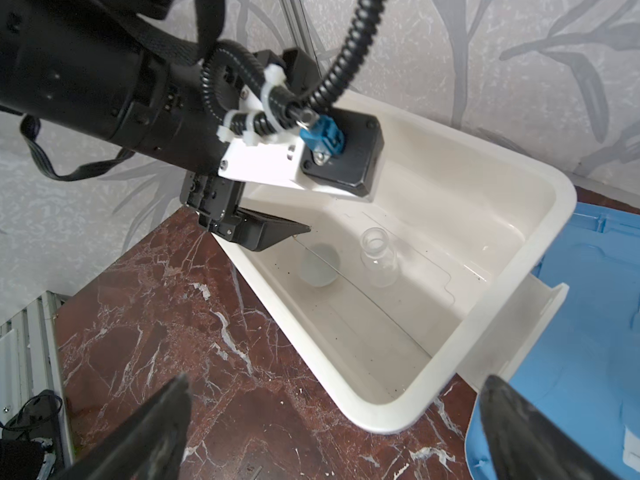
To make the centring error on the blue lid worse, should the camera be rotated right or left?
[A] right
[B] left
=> [B]
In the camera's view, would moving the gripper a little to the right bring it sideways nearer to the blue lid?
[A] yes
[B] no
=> [A]
